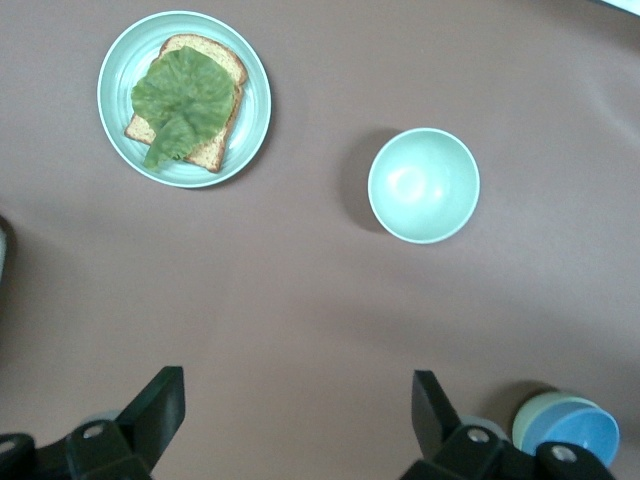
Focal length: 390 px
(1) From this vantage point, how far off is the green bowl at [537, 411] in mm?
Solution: ~518 mm
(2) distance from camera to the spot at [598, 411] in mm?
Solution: ~504 mm
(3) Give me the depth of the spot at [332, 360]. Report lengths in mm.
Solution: ~538 mm
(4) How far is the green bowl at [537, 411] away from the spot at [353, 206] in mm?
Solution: ~372 mm
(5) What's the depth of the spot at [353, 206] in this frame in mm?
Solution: ~512 mm
